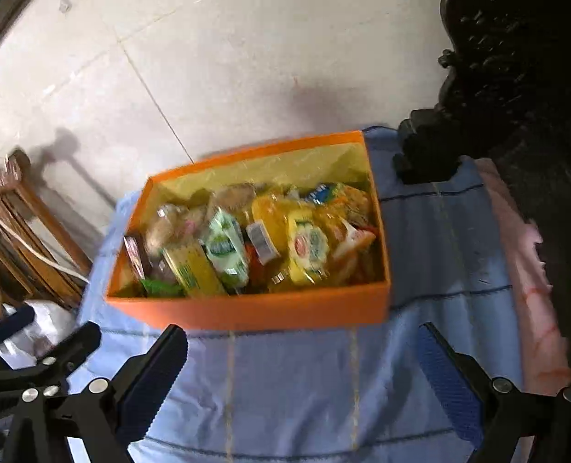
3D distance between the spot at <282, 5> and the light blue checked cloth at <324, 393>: 49.3 cm.
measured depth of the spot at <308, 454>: 25.0 cm.
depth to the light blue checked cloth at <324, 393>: 29.0 cm.
